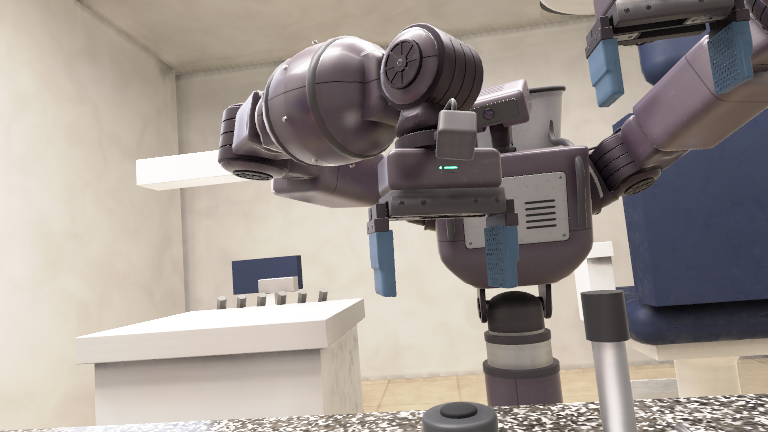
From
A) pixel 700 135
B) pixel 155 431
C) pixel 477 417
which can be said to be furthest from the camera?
pixel 700 135

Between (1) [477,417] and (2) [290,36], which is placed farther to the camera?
(2) [290,36]

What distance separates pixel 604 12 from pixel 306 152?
0.314 metres

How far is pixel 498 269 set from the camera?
380 mm

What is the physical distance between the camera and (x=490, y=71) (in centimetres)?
419.9

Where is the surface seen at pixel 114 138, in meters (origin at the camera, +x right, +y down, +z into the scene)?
(-2.082, -0.599, 3.504)

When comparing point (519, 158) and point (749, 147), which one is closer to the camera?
point (519, 158)

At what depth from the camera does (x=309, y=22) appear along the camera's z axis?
3.812 m

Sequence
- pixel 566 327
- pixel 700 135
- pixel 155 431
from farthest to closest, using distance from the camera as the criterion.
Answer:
pixel 566 327 → pixel 700 135 → pixel 155 431

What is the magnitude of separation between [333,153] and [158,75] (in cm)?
441.1

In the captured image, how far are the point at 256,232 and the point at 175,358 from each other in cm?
359.9

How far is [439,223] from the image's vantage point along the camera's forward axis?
3.012 ft

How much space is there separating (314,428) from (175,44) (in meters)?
4.296

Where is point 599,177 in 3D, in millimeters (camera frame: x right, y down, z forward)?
(432, -77, 910)

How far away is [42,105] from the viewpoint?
9.429 feet

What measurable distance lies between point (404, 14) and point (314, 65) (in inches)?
147.55

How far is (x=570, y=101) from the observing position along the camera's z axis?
408.7cm

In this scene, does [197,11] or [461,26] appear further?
[461,26]

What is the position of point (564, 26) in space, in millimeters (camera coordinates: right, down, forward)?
(1652, -1735, 4152)

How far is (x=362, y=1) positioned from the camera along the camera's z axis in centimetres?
357.2

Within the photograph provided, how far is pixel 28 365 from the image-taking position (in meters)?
2.605

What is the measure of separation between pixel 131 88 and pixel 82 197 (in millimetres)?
1130

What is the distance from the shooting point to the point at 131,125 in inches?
146.48
